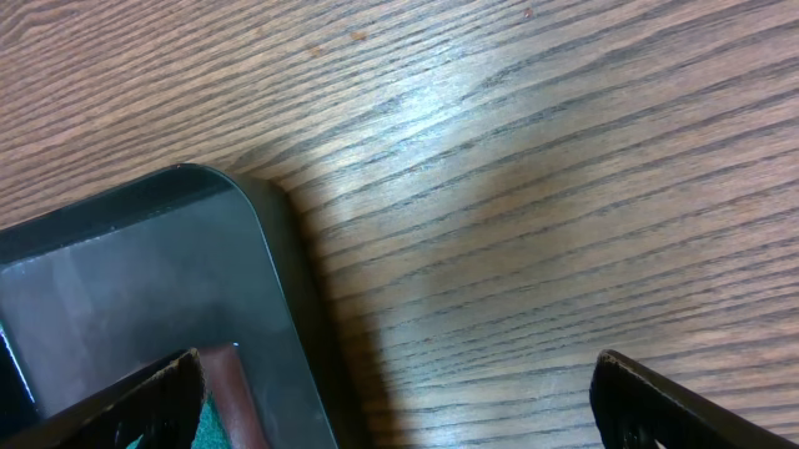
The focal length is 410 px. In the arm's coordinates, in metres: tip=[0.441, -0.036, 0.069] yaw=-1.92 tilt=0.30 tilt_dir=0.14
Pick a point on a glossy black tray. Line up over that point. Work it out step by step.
Glossy black tray: at (156, 270)
Going straight down, the gripper lands at: (422, 277)
Error right in the picture ≈ -0.123 m
Error up in the picture ≈ -0.002 m
Picture right, in the arm's axes = (cos(yaw), sin(yaw)) = (cos(-1.92), sin(-1.92)) = (-0.342, -0.940)
Picture up, in the arm's axes = (-sin(yaw), cos(yaw)) = (0.940, -0.342)
Move = error right · picture right + error up · picture up = -0.123 · (-0.342, -0.940) + (-0.002) · (0.940, -0.342) = (0.040, 0.116) m
Target = tip + move = (0.441, -0.036) + (0.040, 0.116) = (0.481, 0.080) m
Distance to move = √(0.040² + 0.116²) = 0.123 m
Lined up already (within 0.02 m)? 0.123 ≥ 0.02, so no
